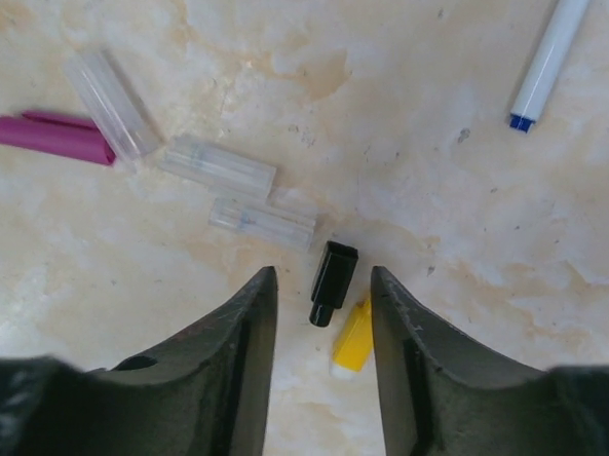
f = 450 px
Q1. What lateral offset do the fingertips have to make up to be aligned with the blue cap at [520, 122]? No need to be exact.
A1. right by 7 centimeters

Q2. Does the extended centerline of the gripper come within 4.6 centimeters of the bare-tipped white pen? Reply YES or NO.
A2. NO

Q3. Say the depth of the blue cap at [520, 122]. No need to be exact.
A3. 16 centimeters

Q4. 10 centimeters forward along the gripper axis — would that still leave it short of the bare-tipped white pen? Reply YES or NO.
A4. NO

Q5. So how far away from us is the tiny black cap at [338, 263] in this picture? No need to be exact.
A5. 17 centimeters

